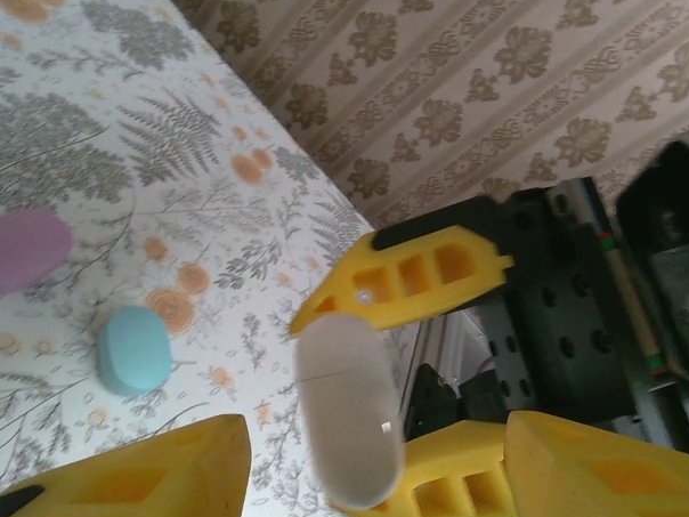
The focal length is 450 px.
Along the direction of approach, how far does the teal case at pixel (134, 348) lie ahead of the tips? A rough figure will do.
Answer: roughly 17 cm
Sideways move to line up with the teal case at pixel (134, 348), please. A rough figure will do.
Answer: left by 16 cm
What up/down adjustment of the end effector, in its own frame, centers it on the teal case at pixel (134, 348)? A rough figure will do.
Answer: down by 10 cm
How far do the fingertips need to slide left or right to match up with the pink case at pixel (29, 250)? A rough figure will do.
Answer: left by 21 cm
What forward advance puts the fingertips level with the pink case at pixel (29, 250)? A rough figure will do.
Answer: roughly 18 cm
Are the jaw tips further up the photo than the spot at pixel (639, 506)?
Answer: yes
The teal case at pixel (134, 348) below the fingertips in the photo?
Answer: no
